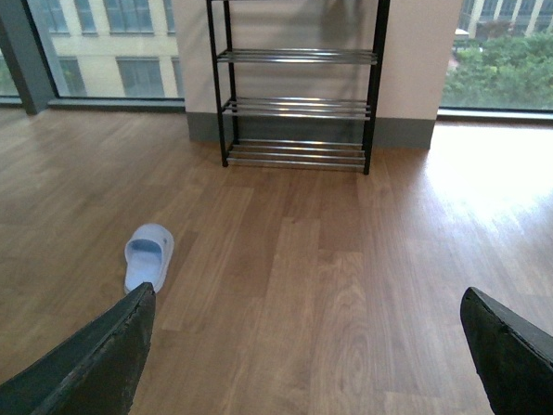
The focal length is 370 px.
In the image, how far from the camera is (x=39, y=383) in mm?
63

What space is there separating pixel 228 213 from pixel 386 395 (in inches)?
24.44

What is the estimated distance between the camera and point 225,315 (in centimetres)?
73.1

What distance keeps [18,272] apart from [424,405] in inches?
34.84

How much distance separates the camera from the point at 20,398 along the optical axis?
0.060m

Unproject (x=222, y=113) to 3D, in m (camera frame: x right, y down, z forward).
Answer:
(-0.193, -0.333, 1.320)

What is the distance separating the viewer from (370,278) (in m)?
0.810

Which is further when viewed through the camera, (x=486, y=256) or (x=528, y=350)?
(x=486, y=256)

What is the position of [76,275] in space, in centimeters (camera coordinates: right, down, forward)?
(-45.2, 15.3, 82.9)

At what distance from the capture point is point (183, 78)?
1.386 meters

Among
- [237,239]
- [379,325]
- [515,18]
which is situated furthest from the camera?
[515,18]

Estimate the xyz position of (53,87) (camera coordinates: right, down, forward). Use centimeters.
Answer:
(-111.6, -59.9, 184.7)

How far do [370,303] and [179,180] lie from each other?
73.3 centimetres

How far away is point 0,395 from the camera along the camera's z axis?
6.1 cm

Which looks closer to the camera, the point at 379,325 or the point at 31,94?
the point at 379,325

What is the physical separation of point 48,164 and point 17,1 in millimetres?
883

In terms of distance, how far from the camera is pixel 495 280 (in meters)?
0.793

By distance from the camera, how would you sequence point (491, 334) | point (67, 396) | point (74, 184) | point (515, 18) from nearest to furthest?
point (67, 396) → point (491, 334) → point (74, 184) → point (515, 18)

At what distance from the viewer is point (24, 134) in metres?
1.546

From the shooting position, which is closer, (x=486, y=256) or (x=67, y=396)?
(x=67, y=396)

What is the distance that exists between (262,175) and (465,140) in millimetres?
840

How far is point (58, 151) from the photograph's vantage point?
4.567ft

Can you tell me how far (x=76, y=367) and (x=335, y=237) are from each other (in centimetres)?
89.1
